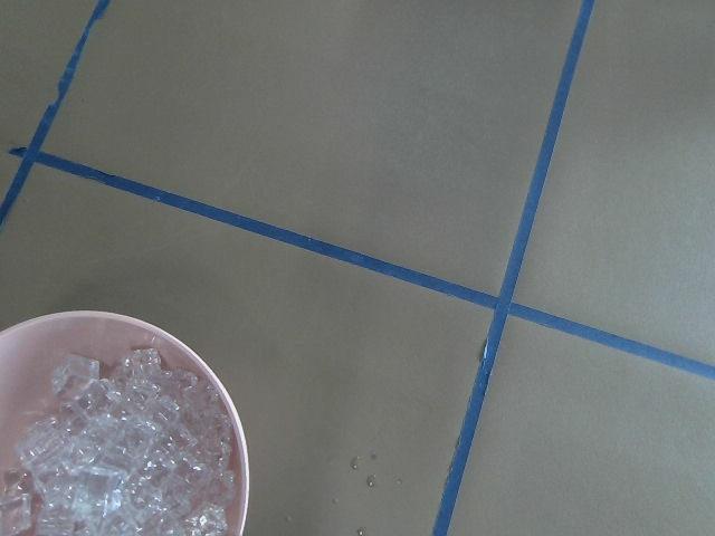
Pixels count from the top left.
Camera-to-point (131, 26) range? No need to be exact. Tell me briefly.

Maybe 18 in.

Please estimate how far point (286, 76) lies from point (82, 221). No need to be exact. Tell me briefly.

About 8 in, straight-line.

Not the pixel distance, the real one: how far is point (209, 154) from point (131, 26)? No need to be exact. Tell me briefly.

That's roughly 5 in.

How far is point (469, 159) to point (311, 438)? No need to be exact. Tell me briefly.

10 in or so.

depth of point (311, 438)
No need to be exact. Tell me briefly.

Somewhere near 15 in.

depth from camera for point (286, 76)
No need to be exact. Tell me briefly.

About 17 in from the camera.

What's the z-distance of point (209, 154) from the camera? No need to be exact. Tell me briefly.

Around 17 in.

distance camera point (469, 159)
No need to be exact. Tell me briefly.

17 in or so.

